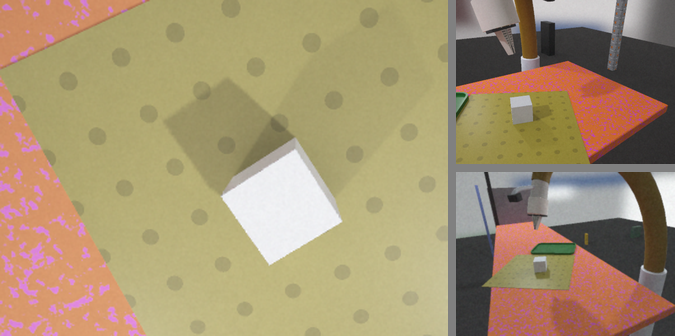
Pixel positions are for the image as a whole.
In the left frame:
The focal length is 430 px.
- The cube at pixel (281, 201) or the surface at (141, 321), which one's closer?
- Should be the cube at pixel (281, 201).
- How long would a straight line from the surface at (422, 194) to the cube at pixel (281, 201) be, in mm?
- About 110 millimeters apart.
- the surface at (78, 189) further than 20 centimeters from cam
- yes
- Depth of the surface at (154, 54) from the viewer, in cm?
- The camera is 29.6 centimeters from the surface at (154, 54).
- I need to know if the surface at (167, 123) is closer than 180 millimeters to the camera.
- no
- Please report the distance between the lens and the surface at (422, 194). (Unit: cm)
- Its depth is about 28.4 centimeters.
